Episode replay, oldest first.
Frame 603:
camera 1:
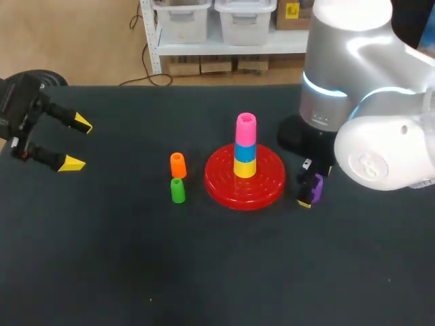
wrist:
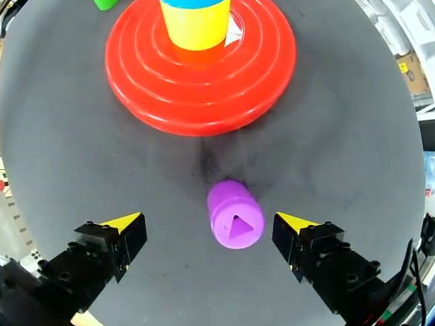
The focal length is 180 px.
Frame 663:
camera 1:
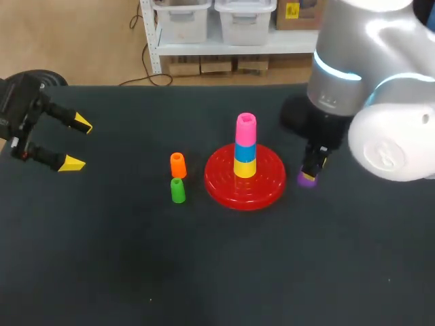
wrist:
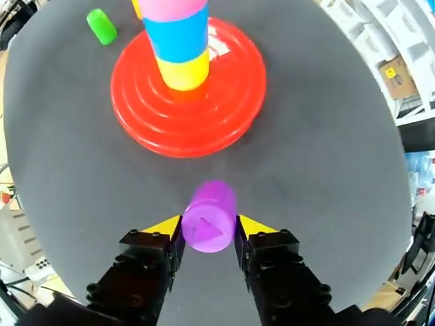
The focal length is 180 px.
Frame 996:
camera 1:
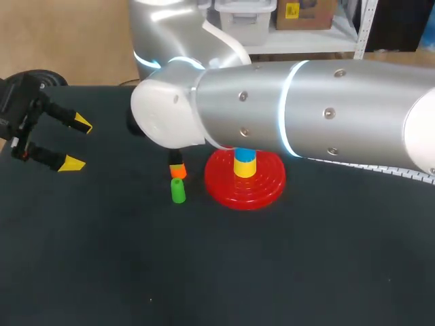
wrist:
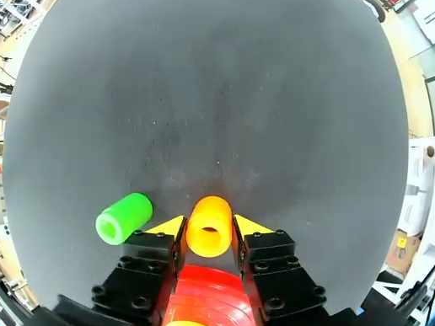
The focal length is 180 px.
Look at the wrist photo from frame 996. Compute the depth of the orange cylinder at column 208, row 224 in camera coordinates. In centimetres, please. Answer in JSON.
{"estimate_cm": 9.3}

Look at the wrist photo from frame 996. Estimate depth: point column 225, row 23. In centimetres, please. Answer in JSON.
{"estimate_cm": 13.7}

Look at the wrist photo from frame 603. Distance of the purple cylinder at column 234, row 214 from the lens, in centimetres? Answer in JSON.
{"estimate_cm": 9.0}

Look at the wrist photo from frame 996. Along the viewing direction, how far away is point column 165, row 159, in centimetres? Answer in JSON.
{"estimate_cm": 13.9}

